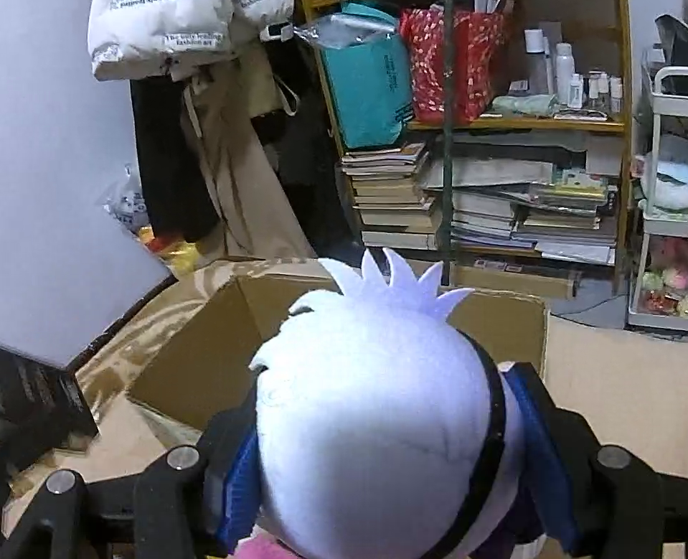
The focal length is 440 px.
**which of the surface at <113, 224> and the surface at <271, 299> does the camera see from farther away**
the surface at <113, 224>

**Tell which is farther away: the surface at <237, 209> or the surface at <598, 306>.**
the surface at <237, 209>

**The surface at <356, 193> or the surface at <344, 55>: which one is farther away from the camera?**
the surface at <356, 193>

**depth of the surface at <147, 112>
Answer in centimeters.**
96.2 cm

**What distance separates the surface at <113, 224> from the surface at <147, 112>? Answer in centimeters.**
38.7 cm

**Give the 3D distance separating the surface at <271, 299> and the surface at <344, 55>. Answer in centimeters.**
68.8 cm

